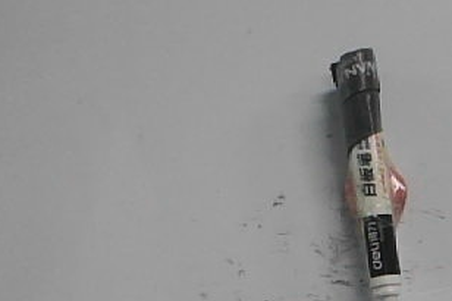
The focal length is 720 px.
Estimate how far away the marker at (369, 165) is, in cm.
34.0
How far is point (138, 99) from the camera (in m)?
0.361
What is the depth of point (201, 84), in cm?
36.3
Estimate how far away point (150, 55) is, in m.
0.365
